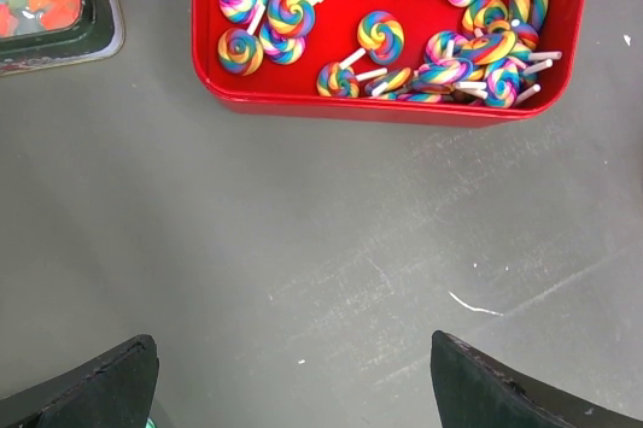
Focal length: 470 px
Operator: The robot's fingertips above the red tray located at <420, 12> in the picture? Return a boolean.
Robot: False.
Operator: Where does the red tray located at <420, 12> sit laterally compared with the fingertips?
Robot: 7 centimeters right.
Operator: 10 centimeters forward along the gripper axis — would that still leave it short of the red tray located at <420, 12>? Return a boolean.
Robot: True
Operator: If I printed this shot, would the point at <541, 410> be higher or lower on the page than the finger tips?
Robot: Lower.
